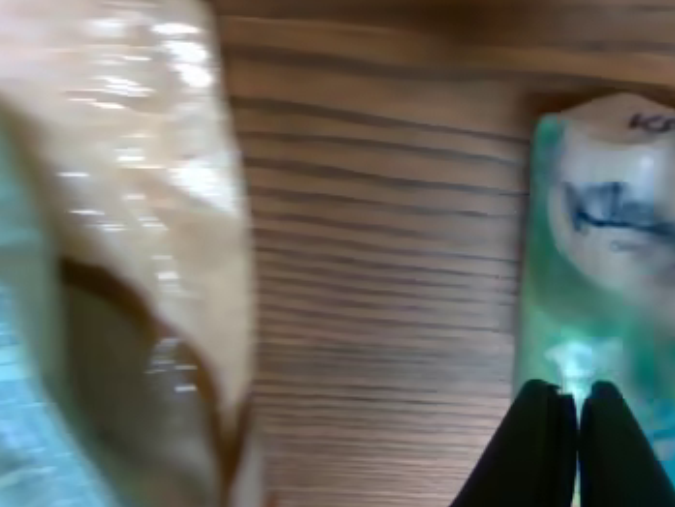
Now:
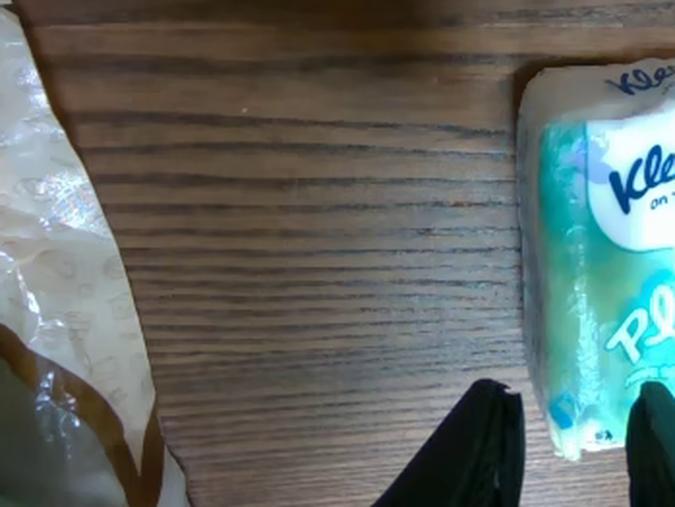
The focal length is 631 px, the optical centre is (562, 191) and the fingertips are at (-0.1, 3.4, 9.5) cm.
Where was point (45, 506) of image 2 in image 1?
[145, 463]
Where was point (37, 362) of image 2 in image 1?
[158, 327]
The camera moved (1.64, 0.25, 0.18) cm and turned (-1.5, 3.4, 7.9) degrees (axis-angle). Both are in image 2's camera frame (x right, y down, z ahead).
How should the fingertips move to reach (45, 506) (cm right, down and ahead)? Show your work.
Same point in image 1: (145, 463)
Lens distortion: small
Corrected for the turn = (145, 463) rotated by (1.5, -3.4, -7.9) degrees = (137, 513)
Shift in x = 137 - 45 = 92 px
Pixels from centre = 137 - 562 = -425 px
Depth = (focal length * move right - pixels from centre * move ahead) / shift = (631 * 1.64 - (-425) * 0.18) / 92 = (1034.84 - (-76.5)) / 92 = 1111.34 / 92 = 12.1 cm
Right of the camera = (x - centre x) * depth / focal length = (45 - 562) * 12.1 / 631 = -9.9 cm
Down from the camera = (y - centre y) * depth / focal length = (506 - 191) * 12.1 / 631 = 6.0 cm
Offset = (right, down, depth) - fingertips = (-9.9, 6.0, 12.1) - (-0.1, 3.4, 9.5) = (-9.8, 2.6, 2.6) cm
Is that point where the fingertips would close? no
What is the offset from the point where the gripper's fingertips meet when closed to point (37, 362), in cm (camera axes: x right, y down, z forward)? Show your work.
Same point in image 1: (158, 327)
Lens distortion: small
Corrected for the turn = (158, 327) rotated by (1.5, -3.4, -7.9) degrees = (129, 373)
Shift in x = 129 - 37 = 92 px
Pixels from centre = 129 - 562 = -433 px
Depth = (focal length * move right - pixels from centre * move ahead) / shift = (631 * 1.64 - (-433) * 0.18) / 92 = (1034.84 - (-77.94)) / 92 = 1112.78 / 92 = 12.1 cm
Right of the camera = (x - centre x) * depth / focal length = (37 - 562) * 12.1 / 631 = -10.1 cm
Down from the camera = (y - centre y) * depth / focal length = (362 - 191) * 12.1 / 631 = 3.3 cm
Offset = (right, down, depth) - fingertips = (-10.1, 3.3, 12.1) - (-0.1, 3.4, 9.5) = (-10.0, -0.1, 2.6) cm
Is that point where the fingertips would close? no
